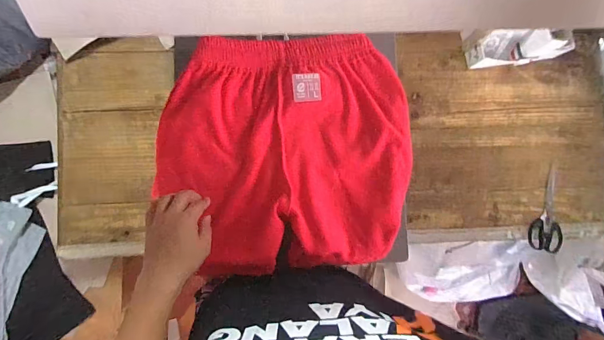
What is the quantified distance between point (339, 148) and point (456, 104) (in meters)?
0.354

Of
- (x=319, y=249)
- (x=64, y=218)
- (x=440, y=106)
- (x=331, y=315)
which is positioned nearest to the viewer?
(x=331, y=315)

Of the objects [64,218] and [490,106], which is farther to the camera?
[490,106]

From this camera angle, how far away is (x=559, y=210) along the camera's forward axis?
806 mm

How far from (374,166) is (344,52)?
0.197 metres

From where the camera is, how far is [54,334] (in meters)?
0.780

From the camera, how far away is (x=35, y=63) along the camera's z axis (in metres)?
0.754

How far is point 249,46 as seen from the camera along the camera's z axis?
0.582 metres

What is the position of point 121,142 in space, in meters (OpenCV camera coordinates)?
(-0.373, -0.057, 0.703)

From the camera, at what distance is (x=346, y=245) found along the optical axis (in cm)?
56.8

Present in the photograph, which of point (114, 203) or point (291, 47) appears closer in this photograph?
point (291, 47)

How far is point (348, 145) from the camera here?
593 mm

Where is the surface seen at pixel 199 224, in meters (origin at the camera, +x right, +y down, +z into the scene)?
(-0.150, 0.079, 0.505)

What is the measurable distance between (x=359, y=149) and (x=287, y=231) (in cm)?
18.2

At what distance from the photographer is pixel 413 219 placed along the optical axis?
0.762 metres

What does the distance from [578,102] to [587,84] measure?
0.049m

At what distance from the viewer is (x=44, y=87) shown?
768mm

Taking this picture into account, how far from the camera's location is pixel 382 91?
0.599m

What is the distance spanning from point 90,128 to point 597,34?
1144 millimetres

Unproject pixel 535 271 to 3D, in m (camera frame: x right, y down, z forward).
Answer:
(0.825, 0.360, 1.306)

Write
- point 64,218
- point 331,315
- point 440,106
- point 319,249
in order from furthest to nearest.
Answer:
1. point 440,106
2. point 64,218
3. point 319,249
4. point 331,315

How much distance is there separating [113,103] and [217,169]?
12.40 inches

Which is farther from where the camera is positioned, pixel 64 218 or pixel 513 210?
pixel 513 210
